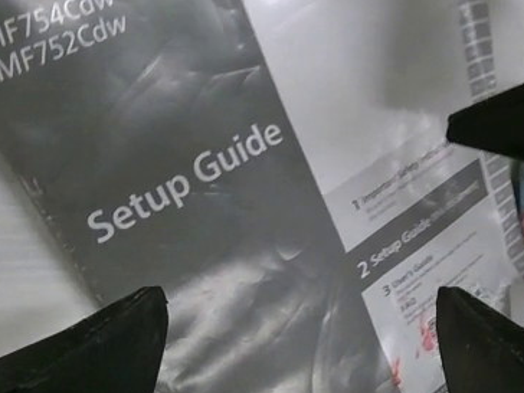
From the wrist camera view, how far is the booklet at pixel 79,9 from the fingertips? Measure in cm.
Approximately 10.5 cm
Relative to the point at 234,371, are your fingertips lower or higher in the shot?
Higher
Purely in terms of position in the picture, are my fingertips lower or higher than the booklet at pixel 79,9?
Lower
